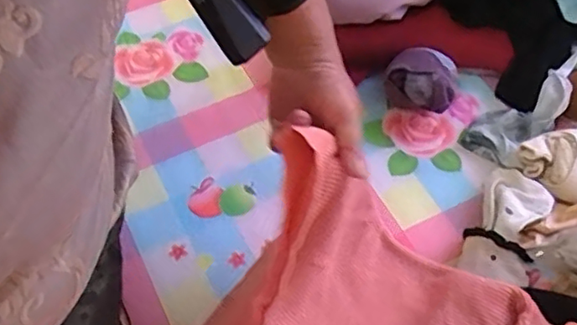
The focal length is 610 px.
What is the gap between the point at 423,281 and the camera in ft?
1.97

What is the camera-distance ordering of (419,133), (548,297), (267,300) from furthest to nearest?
1. (419,133)
2. (548,297)
3. (267,300)

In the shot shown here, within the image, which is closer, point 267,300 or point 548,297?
point 267,300

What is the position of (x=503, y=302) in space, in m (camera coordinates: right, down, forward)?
(0.198, 0.129, 0.564)

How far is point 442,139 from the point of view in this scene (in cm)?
71.7

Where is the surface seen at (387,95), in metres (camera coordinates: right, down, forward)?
(0.117, -0.079, 0.725)

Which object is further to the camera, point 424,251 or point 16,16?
point 424,251

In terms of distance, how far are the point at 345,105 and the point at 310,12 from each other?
79 mm

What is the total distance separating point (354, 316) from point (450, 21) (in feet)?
1.27

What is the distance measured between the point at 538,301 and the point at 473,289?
6.1cm

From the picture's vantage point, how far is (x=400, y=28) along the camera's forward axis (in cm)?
73.5

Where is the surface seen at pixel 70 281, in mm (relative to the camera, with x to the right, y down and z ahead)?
(-129, 70, 362)

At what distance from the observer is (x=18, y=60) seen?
0.22m

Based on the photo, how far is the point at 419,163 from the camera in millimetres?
696

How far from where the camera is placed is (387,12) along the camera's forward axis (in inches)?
27.80

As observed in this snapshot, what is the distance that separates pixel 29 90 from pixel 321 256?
0.36m

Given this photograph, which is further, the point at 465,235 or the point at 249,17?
the point at 465,235

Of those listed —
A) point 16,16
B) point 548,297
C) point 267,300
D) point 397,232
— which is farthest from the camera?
point 397,232

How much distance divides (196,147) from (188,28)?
0.18 m

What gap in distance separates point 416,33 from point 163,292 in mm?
420

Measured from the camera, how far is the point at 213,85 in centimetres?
75.3

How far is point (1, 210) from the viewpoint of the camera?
233 mm

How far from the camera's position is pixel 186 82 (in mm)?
755
